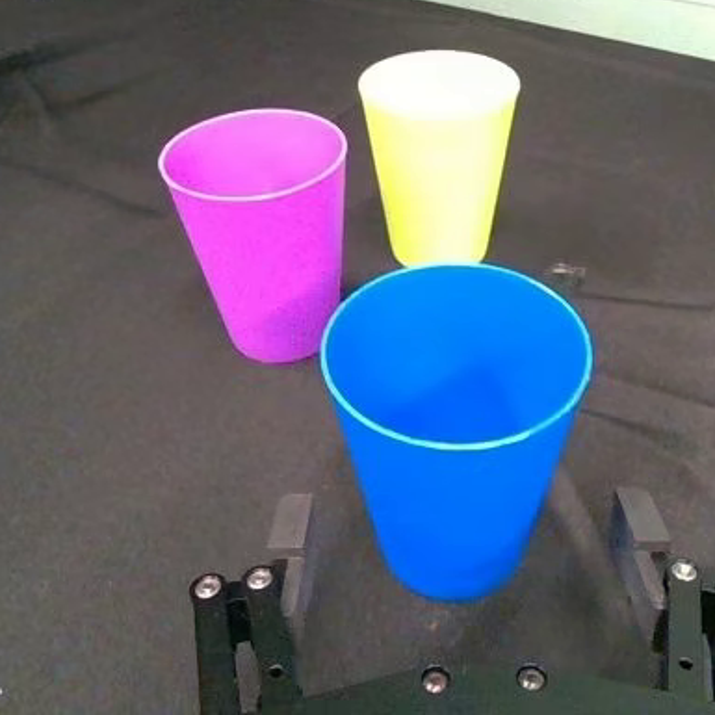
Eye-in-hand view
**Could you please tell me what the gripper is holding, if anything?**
Nothing; its jaws are open.

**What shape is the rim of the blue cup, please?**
Round

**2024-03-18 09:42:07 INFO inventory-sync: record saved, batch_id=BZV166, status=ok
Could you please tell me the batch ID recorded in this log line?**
The batch ID is BZV166.

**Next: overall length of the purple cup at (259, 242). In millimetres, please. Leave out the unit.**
94

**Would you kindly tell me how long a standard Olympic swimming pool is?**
A standard Olympic swimming pool is 50 metres long.

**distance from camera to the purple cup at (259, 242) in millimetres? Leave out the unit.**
237

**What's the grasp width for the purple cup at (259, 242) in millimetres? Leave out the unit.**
54

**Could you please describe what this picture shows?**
Three plastic-looking cups, one blue, one yellow and one magenta, stand on a dark cloth in front of a black gripper.

